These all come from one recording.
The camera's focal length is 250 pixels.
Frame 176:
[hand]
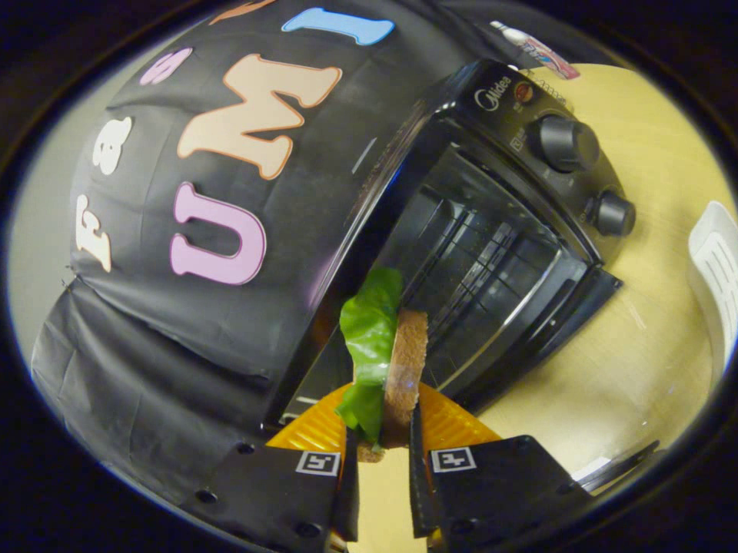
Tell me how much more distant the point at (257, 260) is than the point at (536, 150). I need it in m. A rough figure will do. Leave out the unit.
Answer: 0.55
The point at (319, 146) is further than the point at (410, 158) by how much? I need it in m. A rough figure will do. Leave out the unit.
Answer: 0.40
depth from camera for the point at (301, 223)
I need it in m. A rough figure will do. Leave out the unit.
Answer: 0.59
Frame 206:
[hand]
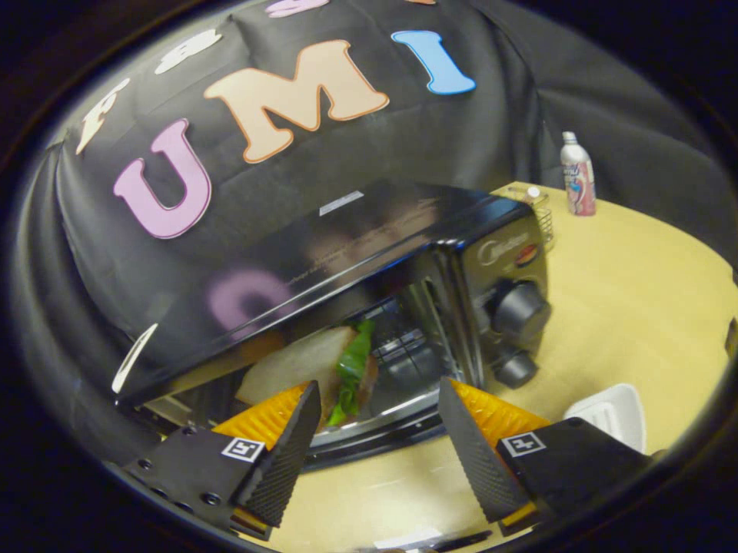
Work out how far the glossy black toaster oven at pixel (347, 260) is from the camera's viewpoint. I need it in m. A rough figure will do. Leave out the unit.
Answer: 0.12
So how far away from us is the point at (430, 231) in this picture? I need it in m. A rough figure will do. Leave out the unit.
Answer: 0.11
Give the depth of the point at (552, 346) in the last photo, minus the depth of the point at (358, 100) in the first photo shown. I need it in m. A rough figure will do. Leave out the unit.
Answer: -0.23
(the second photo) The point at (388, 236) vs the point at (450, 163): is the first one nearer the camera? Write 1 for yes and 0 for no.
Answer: 1
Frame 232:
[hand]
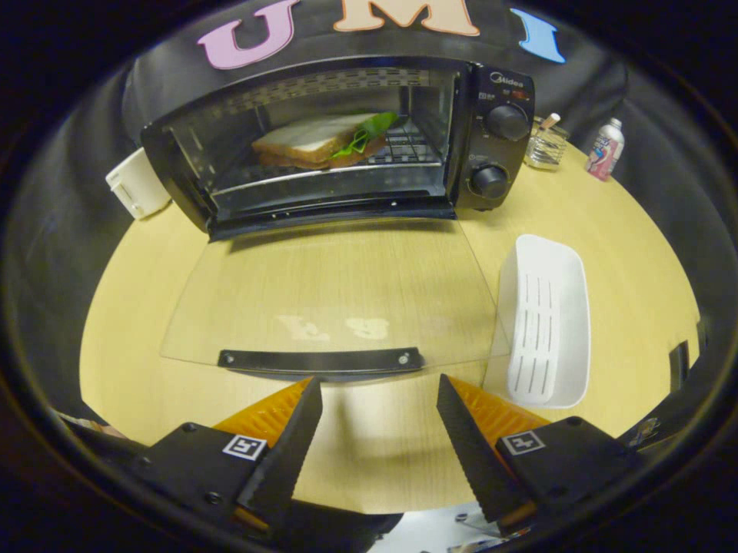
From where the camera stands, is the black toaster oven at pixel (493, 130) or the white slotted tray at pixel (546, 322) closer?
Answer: black toaster oven
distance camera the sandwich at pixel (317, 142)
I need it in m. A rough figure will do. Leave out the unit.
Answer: 0.20
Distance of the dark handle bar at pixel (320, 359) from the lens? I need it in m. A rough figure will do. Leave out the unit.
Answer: 0.18
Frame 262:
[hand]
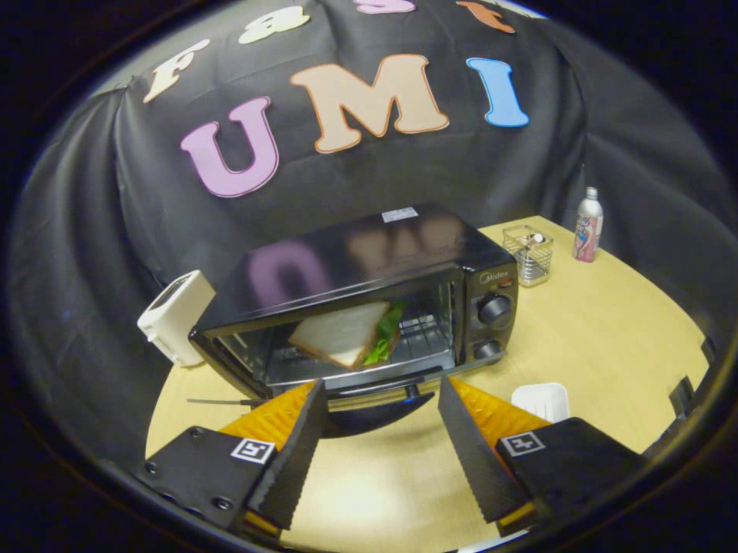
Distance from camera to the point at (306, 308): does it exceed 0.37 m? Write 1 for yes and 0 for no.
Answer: 0
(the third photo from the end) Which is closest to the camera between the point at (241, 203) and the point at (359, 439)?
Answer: point at (359, 439)
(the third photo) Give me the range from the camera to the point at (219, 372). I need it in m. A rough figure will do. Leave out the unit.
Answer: 0.19
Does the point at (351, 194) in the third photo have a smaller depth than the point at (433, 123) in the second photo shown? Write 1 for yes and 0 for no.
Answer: 1
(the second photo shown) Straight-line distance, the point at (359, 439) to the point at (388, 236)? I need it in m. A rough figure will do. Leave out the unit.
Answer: 0.19
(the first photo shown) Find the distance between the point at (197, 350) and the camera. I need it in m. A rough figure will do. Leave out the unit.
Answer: 0.74
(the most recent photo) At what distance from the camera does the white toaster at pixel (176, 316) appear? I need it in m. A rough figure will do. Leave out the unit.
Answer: 0.41
